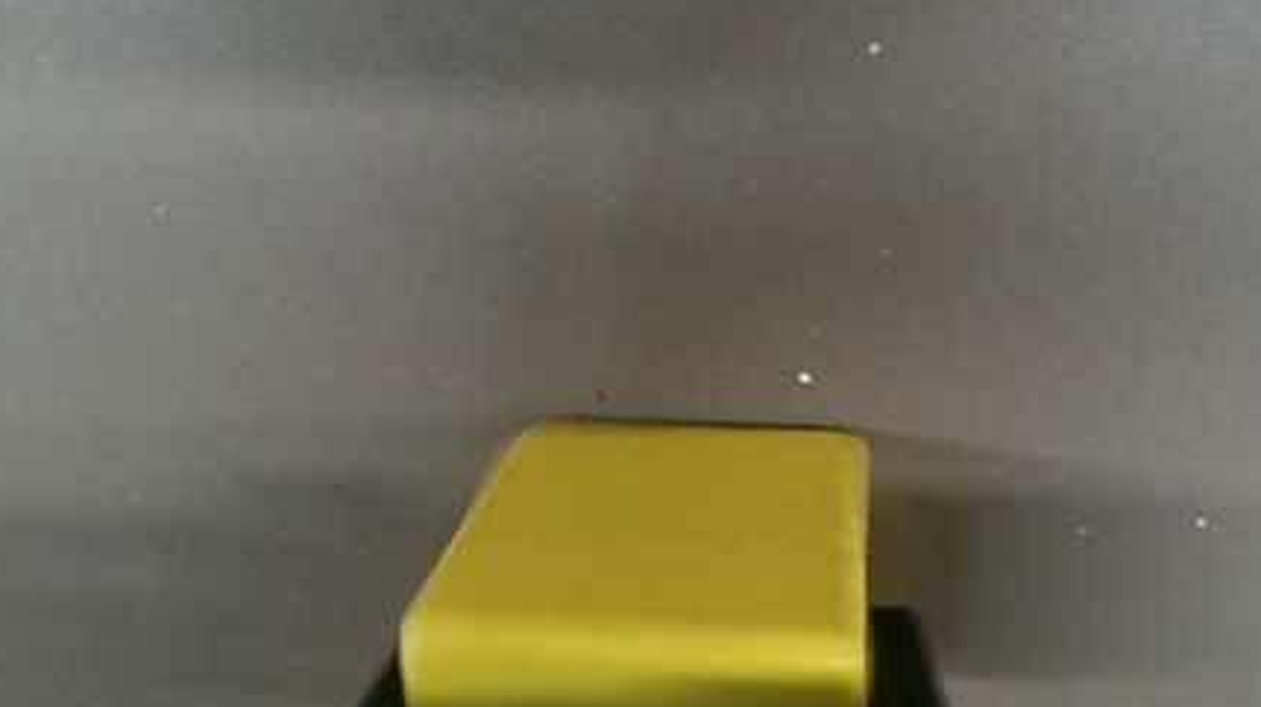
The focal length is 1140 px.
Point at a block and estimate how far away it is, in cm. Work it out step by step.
Pixel: (631, 638)
Edges: (406, 687), (863, 687)
Size in pixels = 863 - 406 = 457 px
Real size ≈ 5.0 cm
Depth = focal length · real size / size in pixels = 1140 · 5.0 / 457 = 12.5 cm
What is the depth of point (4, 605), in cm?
19.5
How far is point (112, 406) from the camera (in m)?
0.178
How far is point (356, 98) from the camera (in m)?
0.156
